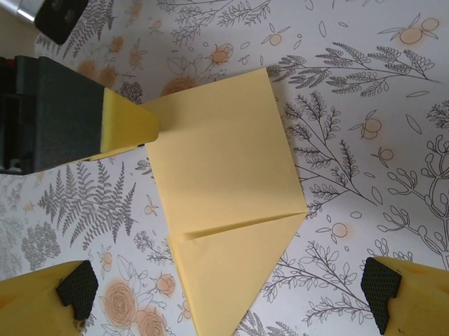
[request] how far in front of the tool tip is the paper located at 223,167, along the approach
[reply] 11.3 cm more.
